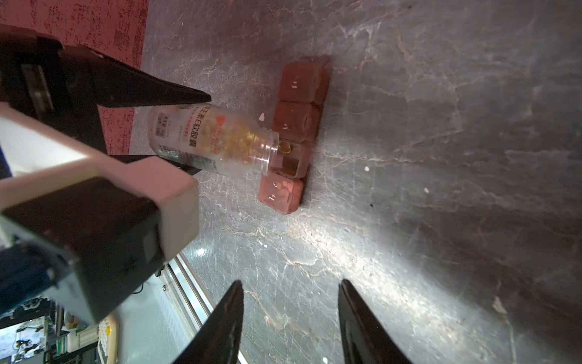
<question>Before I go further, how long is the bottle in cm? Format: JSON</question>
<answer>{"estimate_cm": 9.4}</answer>
